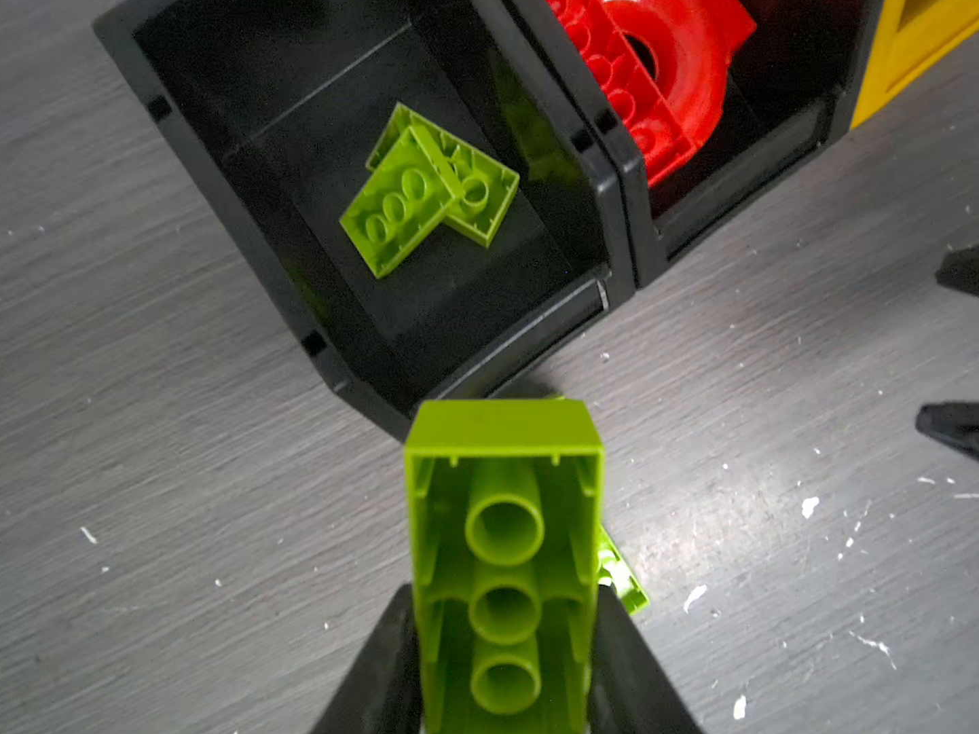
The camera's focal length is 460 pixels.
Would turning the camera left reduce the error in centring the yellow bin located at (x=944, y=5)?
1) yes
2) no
2)
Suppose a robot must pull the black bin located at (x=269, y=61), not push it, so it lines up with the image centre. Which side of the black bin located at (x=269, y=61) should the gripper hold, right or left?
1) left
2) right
2)
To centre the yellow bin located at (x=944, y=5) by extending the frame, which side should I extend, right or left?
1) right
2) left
1)
